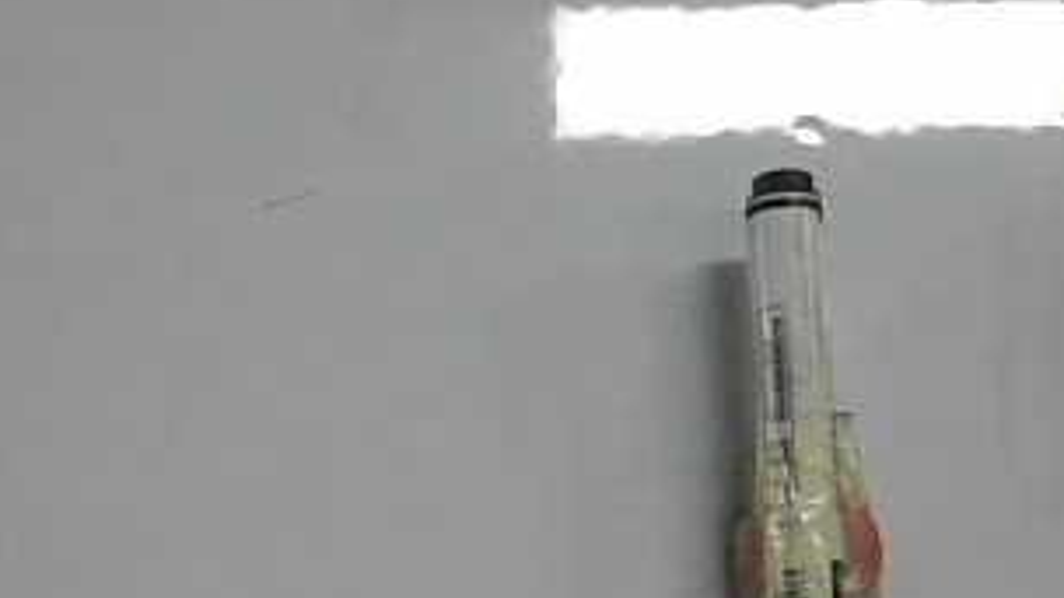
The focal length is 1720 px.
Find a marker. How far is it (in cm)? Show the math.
Pixel: (806, 543)
Opposite edges: (745, 522), (874, 516)
Span in pixels = √((874 - 745)² + (522 - 516)²) = 129 px
True span ≈ 2.6 cm
Depth = focal length × true span / span in pixels = 1720 × 2.6 / 129 = 34.7 cm
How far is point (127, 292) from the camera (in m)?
0.36
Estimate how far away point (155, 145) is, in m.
0.36
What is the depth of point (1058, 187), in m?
0.37
